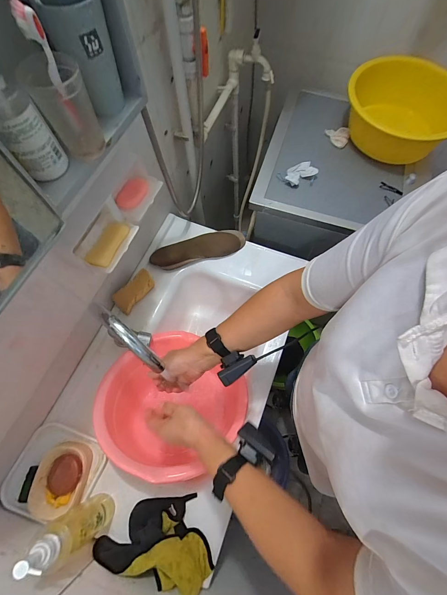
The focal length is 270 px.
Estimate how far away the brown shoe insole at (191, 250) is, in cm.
80.1
